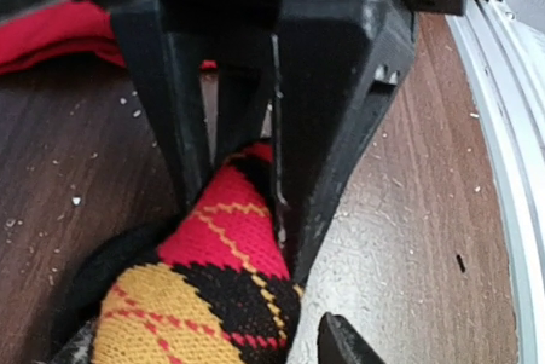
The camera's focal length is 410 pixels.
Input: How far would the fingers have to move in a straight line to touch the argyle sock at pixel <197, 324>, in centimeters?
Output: From the end effector fingertips to the argyle sock at pixel <197, 324> it is 1.9 cm.
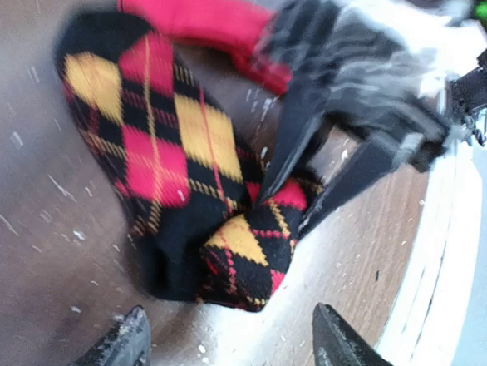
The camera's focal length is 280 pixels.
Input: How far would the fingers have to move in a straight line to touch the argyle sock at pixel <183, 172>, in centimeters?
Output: From the end effector fingertips to the argyle sock at pixel <183, 172> it is 8.0 cm.
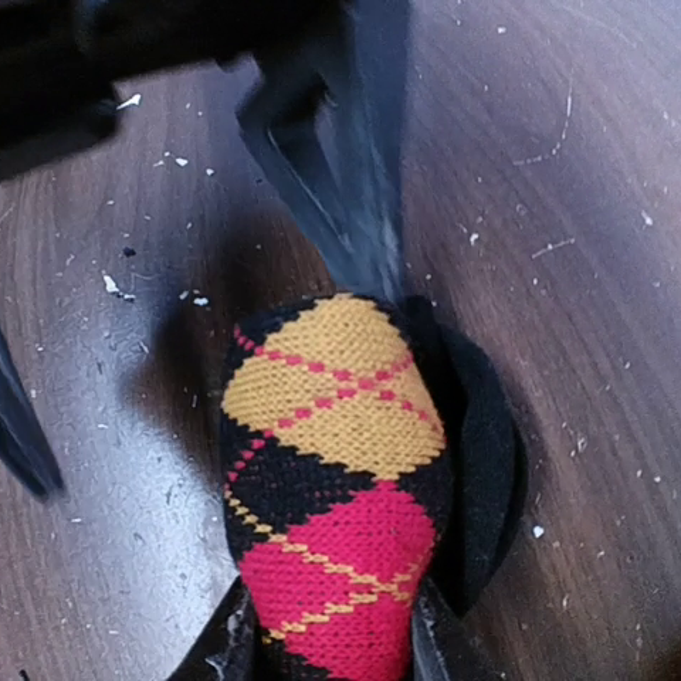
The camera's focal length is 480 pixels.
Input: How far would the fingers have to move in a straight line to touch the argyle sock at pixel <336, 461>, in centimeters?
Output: From the end effector fingertips to the argyle sock at pixel <336, 461> it is 3.8 cm.
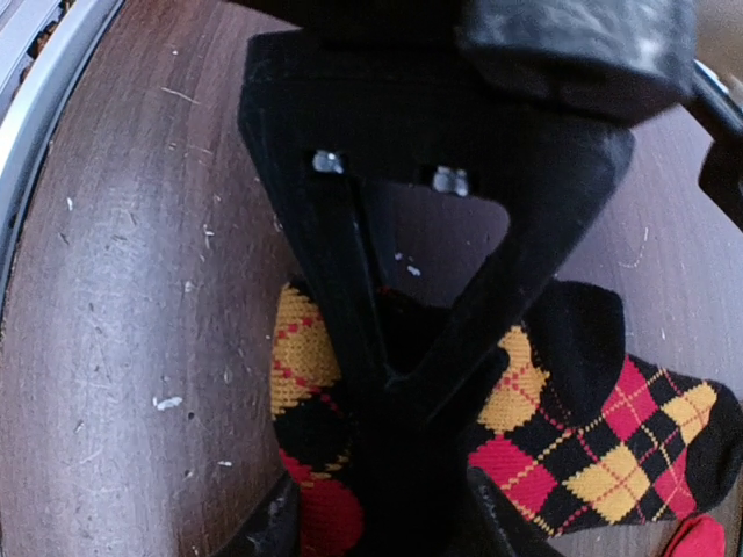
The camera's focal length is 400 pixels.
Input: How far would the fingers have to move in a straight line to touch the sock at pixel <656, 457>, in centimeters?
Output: From the end effector fingertips to the sock at pixel <656, 457> it is 14.0 cm.
